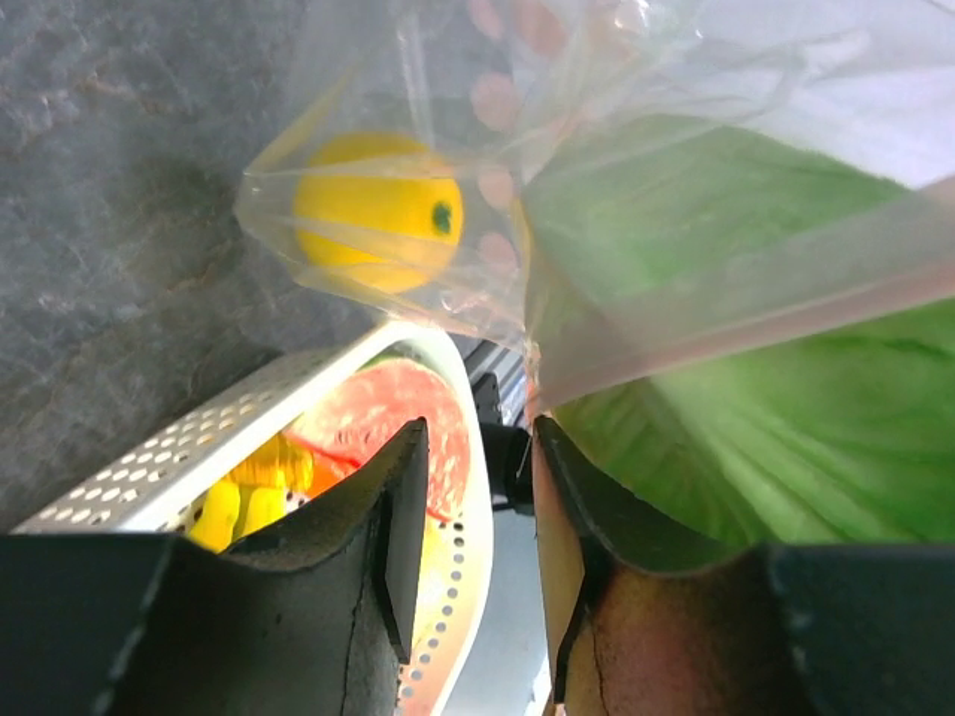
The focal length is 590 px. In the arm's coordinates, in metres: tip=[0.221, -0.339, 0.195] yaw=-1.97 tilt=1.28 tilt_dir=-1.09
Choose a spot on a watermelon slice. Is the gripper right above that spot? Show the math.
Watermelon slice: pixel (393, 391)
Going straight down, the gripper lands at: (479, 433)
Offset right in the image ~ 0.116 m, after correcting for the viewing angle (in raw pixels, the point is left of the landing spot)
Offset up in the image ~ -0.005 m, after correcting for the viewing angle (in raw pixels, the point is above the landing spot)
Image right, in the arm's axes = (cos(yaw), sin(yaw)) = (cos(-1.97), sin(-1.97)) = (-0.389, -0.921)
Image up, in the arm's axes = (-sin(yaw), cos(yaw)) = (0.921, -0.389)
Move = offset right * image right + offset up * image up = 0.116 * (-0.389, -0.921) + (-0.005) * (0.921, -0.389) = (-0.050, -0.105) m
Target = tip + move = (0.221, -0.339) + (-0.050, -0.105) = (0.171, -0.444) m
Length of the move = sqrt((-0.050)**2 + (-0.105)**2) = 0.116 m
Lined up (within 0.02 m)? 0.116 >= 0.02, so no
